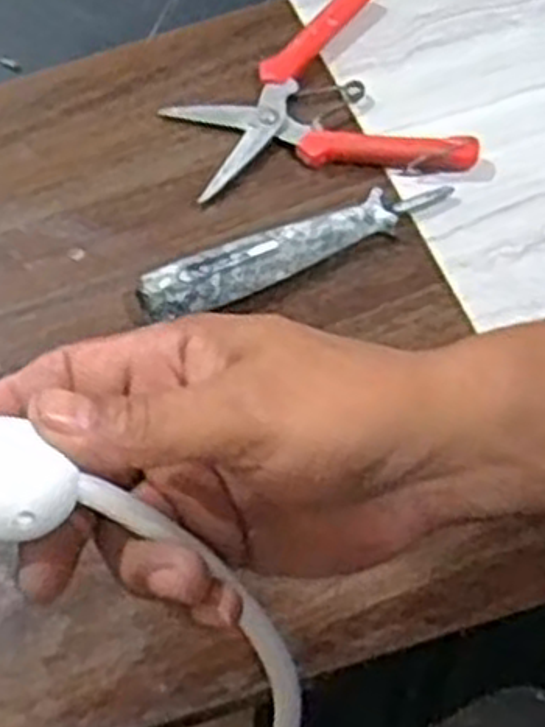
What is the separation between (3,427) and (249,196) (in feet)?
0.94

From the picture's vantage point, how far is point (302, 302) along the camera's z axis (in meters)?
0.54

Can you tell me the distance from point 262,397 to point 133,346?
57mm

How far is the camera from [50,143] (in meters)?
0.60

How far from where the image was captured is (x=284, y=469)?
12.08 inches

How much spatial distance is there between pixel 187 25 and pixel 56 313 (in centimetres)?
21.0

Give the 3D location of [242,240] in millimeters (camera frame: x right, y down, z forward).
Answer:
(-15, -62, 535)

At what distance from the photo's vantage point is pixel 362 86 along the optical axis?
1.960ft

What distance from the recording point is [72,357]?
344 millimetres

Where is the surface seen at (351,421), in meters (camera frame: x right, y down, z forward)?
(0.022, 0.015, 0.307)

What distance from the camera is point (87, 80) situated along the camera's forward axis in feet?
2.03

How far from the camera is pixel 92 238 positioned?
0.56m

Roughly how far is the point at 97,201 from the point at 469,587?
0.27 metres

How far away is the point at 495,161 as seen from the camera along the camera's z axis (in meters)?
0.57

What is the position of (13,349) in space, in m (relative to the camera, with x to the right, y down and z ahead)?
(-0.129, -0.008, 0.536)

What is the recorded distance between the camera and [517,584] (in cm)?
47.4

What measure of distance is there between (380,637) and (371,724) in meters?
0.15
